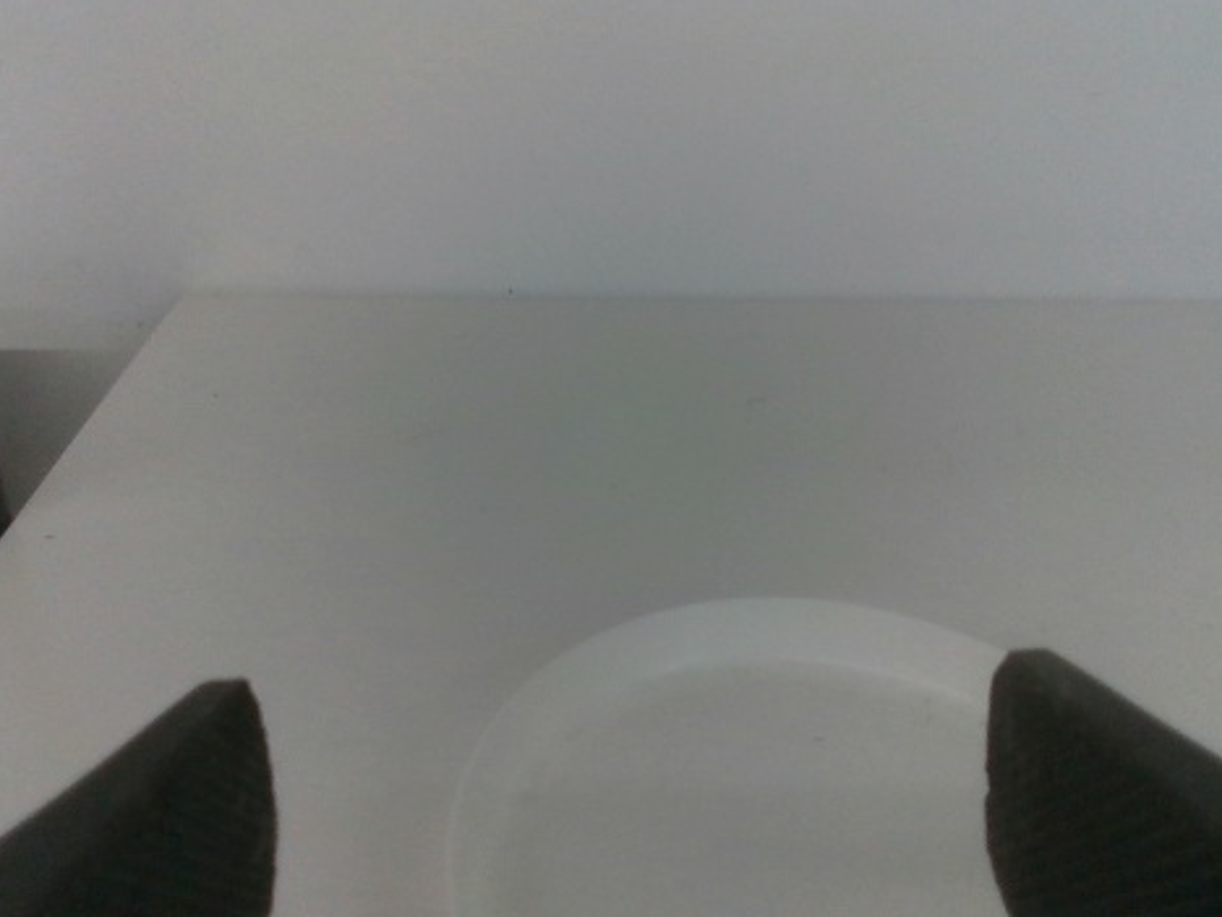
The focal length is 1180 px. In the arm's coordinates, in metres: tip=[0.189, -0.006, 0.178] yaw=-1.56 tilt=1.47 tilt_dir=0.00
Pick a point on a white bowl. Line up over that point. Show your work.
White bowl: at (732, 758)
Spot straight below the gripper: below the image
Error right in the image ≈ 0.039 m
Error up in the image ≈ 0.162 m
Image right, in the arm's axes = (cos(yaw), sin(yaw)) = (cos(-1.56), sin(-1.56)) = (0.011, -1.000)
Image up, in the arm's axes = (-sin(yaw), cos(yaw)) = (1.000, 0.011)
Move = error right × image right + error up × image up = 0.039 × (0.011, -1.000) + 0.162 × (1.000, 0.011) = (0.162, -0.037) m
New position = tip + move = (0.189, -0.006) + (0.162, -0.037) = (0.351, -0.043) m
Distance to move = √(0.162² + (-0.037)²) = 0.166 m
Lined up already (within 0.02 m)? 0.166 ≥ 0.02, so no
